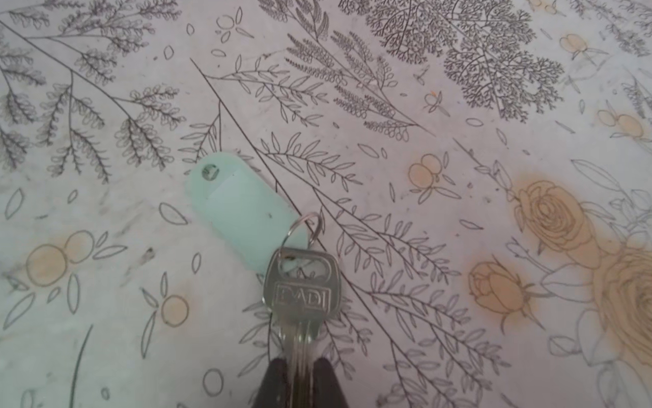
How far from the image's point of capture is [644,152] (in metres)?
0.159

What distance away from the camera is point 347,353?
0.108m

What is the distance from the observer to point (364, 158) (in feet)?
0.441

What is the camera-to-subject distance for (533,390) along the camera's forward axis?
0.373ft

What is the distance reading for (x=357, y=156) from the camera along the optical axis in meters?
0.134

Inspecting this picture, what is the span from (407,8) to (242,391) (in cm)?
17.2

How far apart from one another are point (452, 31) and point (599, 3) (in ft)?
0.319

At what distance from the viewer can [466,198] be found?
13.6 cm

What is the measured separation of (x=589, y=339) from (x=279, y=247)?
0.350ft

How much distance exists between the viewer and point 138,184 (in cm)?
11.5

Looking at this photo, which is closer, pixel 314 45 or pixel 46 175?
pixel 46 175

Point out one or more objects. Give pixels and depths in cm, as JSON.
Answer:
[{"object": "counter", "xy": [504, 46], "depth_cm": 17.1}, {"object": "key", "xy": [302, 295], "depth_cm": 10.7}]

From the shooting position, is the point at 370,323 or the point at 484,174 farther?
the point at 484,174

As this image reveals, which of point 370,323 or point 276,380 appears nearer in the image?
point 276,380

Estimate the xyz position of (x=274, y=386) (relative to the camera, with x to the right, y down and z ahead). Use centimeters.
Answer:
(-1.3, 4.0, 8.3)

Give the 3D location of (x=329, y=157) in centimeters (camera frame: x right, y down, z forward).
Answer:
(0.1, -1.7, 13.2)

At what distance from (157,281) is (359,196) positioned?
0.073 metres

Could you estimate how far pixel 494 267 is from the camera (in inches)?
5.00
